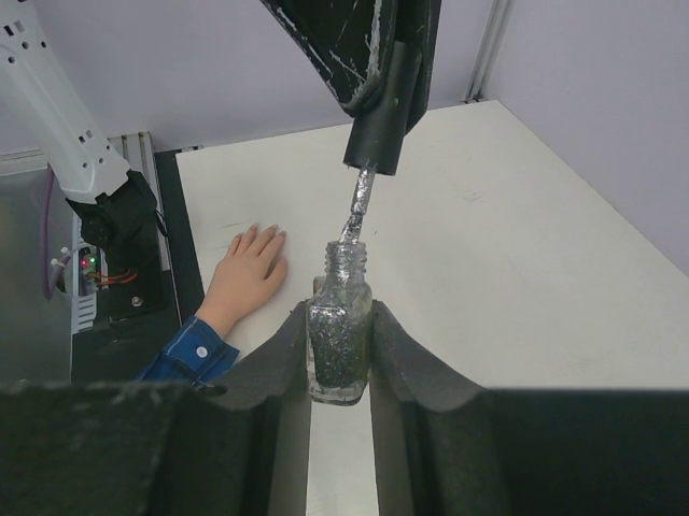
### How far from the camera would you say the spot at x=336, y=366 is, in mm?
116 millimetres

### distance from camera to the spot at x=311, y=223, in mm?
666 millimetres

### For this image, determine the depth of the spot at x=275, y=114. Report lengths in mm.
854 millimetres

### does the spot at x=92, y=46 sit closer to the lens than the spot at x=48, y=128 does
No

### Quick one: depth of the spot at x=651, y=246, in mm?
683 millimetres

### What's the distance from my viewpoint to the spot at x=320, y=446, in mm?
459 millimetres

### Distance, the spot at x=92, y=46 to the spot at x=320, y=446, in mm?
679 millimetres

